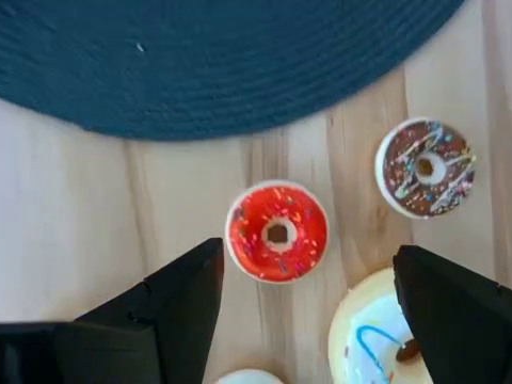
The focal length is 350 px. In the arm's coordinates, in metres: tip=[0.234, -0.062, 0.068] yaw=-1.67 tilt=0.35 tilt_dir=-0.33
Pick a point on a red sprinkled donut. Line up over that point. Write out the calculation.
Red sprinkled donut: pixel (278, 232)
Spot straight below the gripper: (294, 236)
Error right in the image ≈ -0.007 m
Error up in the image ≈ 0.001 m
Image right, in the arm's axes = (cos(yaw), sin(yaw)) = (cos(-1.67), sin(-1.67)) = (-0.099, -0.995)
Image up, in the arm's axes = (-sin(yaw), cos(yaw)) = (0.995, -0.099)
Move = error right · image right + error up · image up = -0.007 · (-0.099, -0.995) + 0.001 · (0.995, -0.099) = (0.002, 0.007) m
Goal = tip + move = (0.234, -0.062) + (0.002, 0.007) = (0.236, -0.055) m
Length of the move = √(0.002² + 0.007²) = 0.007 m
Lined up already (within 0.02 m)? 0.007 < 0.02, so yes
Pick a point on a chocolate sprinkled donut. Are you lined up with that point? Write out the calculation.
Chocolate sprinkled donut: pixel (428, 168)
Spot straight below the gripper: (294, 236)
Error right in the image ≈ 0.067 m
Error up in the image ≈ 0.033 m
Image right, in the arm's axes = (cos(yaw), sin(yaw)) = (cos(-1.67), sin(-1.67)) = (-0.099, -0.995)
Image up, in the arm's axes = (-sin(yaw), cos(yaw)) = (0.995, -0.099)
Move = error right · image right + error up · image up = 0.067 · (-0.099, -0.995) + 0.033 · (0.995, -0.099) = (0.026, -0.070) m
Goal = tip + move = (0.234, -0.062) + (0.026, -0.070) = (0.260, -0.132) m
Length of the move = √(0.026² + (-0.070)²) = 0.075 m
Lined up (within 0.02 m)? 0.075 ≥ 0.02, so no
